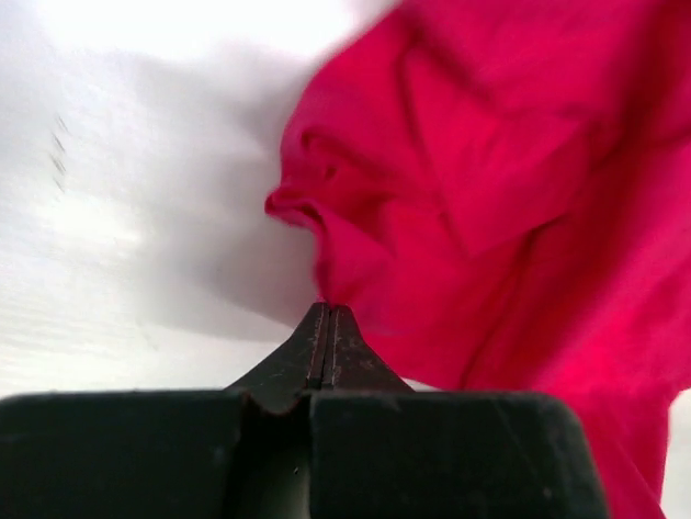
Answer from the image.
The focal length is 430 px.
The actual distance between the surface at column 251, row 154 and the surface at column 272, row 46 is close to 1.7 inches.
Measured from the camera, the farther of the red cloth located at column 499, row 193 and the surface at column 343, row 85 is the red cloth located at column 499, row 193.
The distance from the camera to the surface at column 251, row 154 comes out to 7.3 inches.
